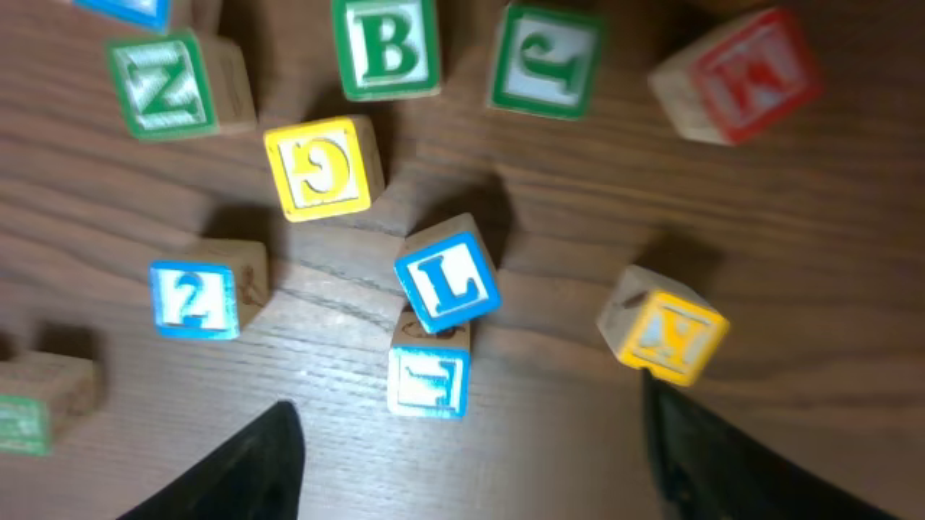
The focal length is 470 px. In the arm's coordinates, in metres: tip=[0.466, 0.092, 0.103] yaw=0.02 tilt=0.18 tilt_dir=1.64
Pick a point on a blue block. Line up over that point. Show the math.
Blue block: at (428, 370)
Spot straight below the gripper: (460, 305)
Offset right in the image ≈ -0.012 m
Offset up in the image ≈ -0.027 m
Image right, in the arm's axes = (cos(yaw), sin(yaw)) = (cos(0.02), sin(0.02)) = (1.000, 0.020)
Image up, in the arm's axes = (-sin(yaw), cos(yaw)) = (-0.020, 1.000)
Move = offset right × image right + offset up × image up = -0.012 × (1.000, 0.020) + (-0.027) × (-0.020, 1.000) = (-0.011, -0.027) m
Goal = tip + move = (0.466, 0.092) + (-0.011, -0.027) = (0.455, 0.065) m
Length of the move = √((-0.011)² + (-0.027)²) = 0.029 m
Lined up before the move (within 0.02 m)? 0.029 ≥ 0.02, so no
